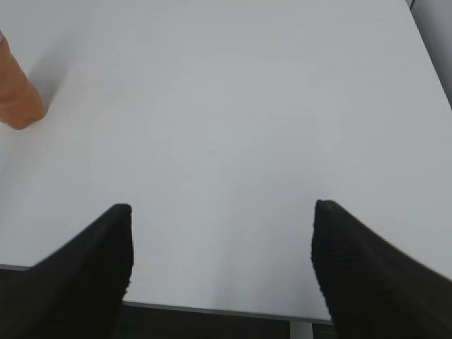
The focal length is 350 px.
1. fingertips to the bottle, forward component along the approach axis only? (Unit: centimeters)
29.2
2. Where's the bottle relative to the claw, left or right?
left
